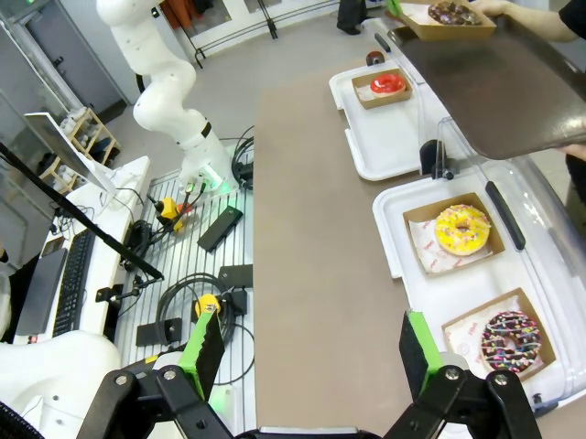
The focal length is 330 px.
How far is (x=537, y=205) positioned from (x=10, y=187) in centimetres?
333.3

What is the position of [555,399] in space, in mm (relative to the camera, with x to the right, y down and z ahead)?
(339, 223, 287)

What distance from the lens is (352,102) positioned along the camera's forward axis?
839 millimetres

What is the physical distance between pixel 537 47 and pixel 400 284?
46.3 centimetres

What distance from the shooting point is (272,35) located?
3.575 m

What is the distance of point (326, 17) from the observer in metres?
3.563

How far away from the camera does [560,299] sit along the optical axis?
39.3 centimetres

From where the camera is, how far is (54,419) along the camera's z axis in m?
0.303

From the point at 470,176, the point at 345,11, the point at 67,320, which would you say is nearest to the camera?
the point at 470,176

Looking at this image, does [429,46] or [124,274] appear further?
[124,274]

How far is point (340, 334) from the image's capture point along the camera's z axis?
0.510 metres

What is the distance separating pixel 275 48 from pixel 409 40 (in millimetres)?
3434

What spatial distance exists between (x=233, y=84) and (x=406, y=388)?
3.340m

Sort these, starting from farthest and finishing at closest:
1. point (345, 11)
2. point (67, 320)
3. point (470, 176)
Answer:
1. point (345, 11)
2. point (67, 320)
3. point (470, 176)

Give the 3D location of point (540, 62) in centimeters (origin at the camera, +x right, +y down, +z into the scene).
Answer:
(36.9, -24.6, 35.0)

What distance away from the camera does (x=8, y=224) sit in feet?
6.550

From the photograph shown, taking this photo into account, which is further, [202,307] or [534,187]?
[202,307]

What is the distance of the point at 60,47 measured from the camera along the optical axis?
3.128m

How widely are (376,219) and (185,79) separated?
64.2cm

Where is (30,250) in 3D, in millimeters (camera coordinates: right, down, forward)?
(-2224, 195, 2178)

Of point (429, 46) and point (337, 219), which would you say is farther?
point (337, 219)

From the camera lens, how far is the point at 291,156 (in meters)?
0.800

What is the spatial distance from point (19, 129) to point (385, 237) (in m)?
3.612
